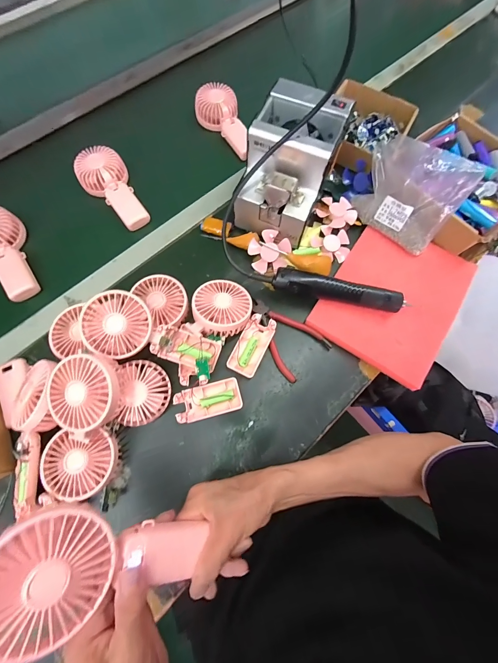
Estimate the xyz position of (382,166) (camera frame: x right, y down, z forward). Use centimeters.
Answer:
(22.4, -27.8, 47.2)

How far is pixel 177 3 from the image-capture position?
0.872 metres

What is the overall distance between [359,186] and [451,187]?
152 mm

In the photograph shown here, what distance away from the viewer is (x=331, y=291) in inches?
17.03

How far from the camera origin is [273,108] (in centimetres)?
43.4

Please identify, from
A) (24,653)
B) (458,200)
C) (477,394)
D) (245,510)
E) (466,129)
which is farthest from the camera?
(477,394)

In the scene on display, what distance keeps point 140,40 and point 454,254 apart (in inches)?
44.56

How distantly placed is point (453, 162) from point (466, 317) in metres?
0.401

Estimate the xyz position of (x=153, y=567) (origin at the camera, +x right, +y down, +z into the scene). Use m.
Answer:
(-0.084, 0.208, 0.247)

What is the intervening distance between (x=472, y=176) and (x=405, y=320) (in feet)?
0.718

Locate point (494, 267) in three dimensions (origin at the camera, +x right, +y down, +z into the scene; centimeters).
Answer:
(54.9, -14.4, 62.7)

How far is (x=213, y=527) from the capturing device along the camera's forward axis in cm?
27.6

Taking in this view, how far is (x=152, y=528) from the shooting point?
260 mm

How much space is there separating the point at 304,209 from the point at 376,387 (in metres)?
0.354

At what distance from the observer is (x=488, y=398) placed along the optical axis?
2.111 ft

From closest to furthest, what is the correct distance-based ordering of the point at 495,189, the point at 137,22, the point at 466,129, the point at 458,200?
1. the point at 458,200
2. the point at 495,189
3. the point at 466,129
4. the point at 137,22

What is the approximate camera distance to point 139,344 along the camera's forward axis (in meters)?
0.372

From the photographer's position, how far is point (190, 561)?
26.8 cm

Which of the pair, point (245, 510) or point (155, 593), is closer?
point (245, 510)

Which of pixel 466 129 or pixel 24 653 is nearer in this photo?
pixel 24 653

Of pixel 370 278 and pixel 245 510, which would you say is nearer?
pixel 245 510

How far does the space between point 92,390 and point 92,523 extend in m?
0.146

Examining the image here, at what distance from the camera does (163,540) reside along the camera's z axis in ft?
0.861
